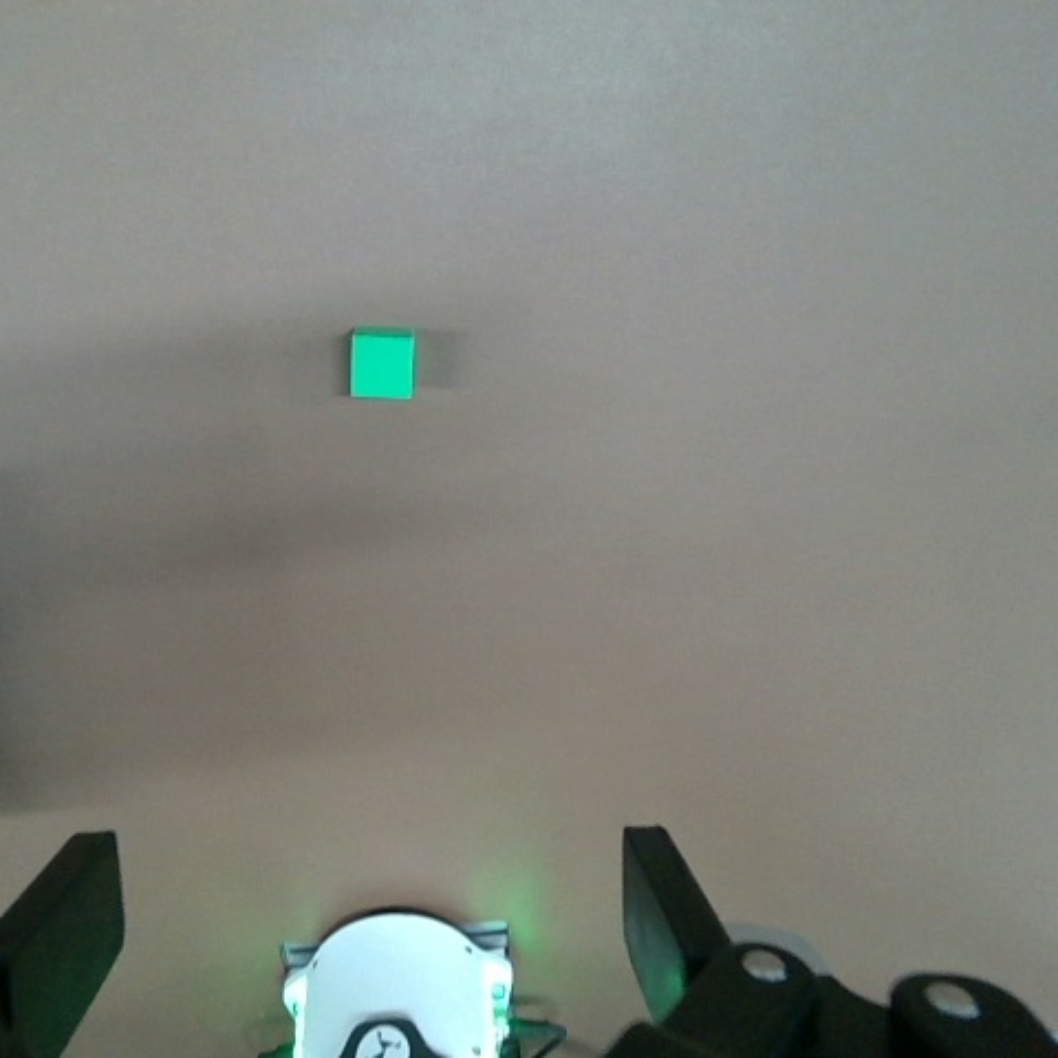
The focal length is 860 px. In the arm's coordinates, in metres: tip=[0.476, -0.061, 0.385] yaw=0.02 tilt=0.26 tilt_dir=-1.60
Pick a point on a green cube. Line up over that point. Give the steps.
Green cube: pixel (384, 353)
Where the gripper would land: (412, 400)
Error right in the picture ≈ -0.014 m
Error up in the picture ≈ 0.033 m
Picture right, in the arm's axes = (cos(yaw), sin(yaw)) = (cos(0.02), sin(0.02)) = (1.000, 0.020)
Picture up, in the arm's axes = (-sin(yaw), cos(yaw)) = (-0.020, 1.000)
Move = error right * picture right + error up * picture up = -0.014 * (1.000, 0.020) + 0.033 * (-0.020, 1.000) = (-0.015, 0.033) m
Goal = tip + move = (0.476, -0.061) + (-0.015, 0.033) = (0.461, -0.028) m
Distance to move = sqrt((-0.015)^2 + 0.033^2) = 0.036 m
Lined up before the move (within 0.02 m)? 0.036 >= 0.02, so no
